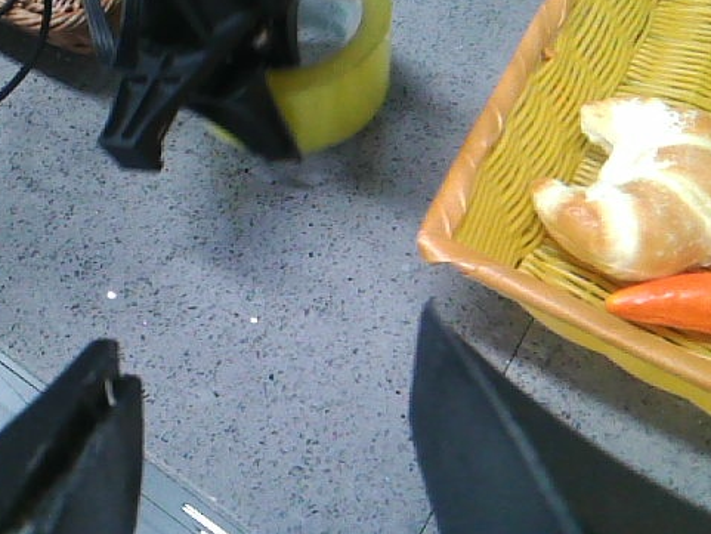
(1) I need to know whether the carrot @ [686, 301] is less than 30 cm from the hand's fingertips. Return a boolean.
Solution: True
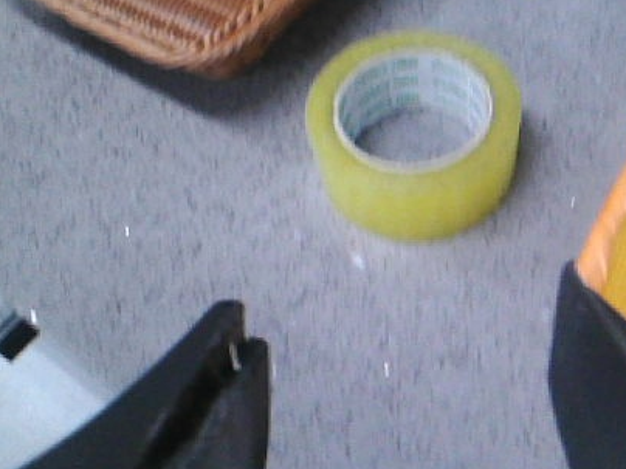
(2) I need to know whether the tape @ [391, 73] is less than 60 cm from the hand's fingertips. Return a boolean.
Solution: True
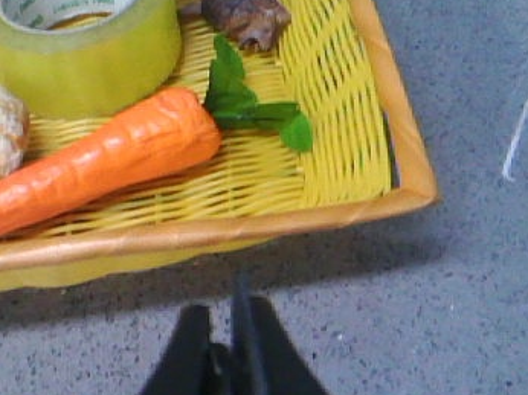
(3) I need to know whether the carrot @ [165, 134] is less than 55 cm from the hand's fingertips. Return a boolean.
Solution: True
